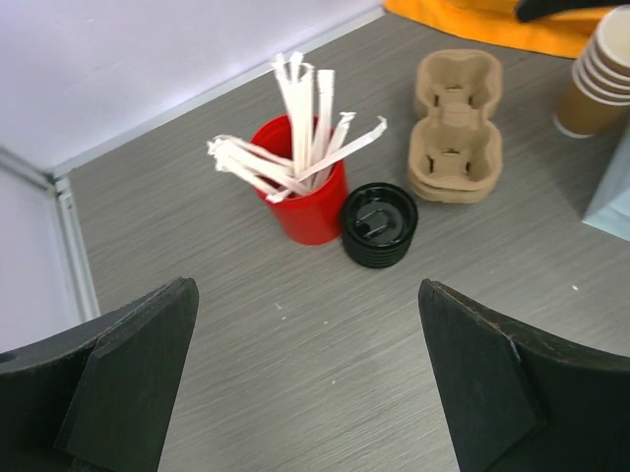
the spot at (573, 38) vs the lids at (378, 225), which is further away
The spot at (573, 38)

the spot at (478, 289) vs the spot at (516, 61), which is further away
The spot at (516, 61)

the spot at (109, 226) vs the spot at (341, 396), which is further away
The spot at (109, 226)

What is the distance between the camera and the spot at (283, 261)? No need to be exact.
21 inches

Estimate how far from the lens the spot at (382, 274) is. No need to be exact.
20 inches

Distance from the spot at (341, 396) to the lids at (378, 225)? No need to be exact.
8 inches

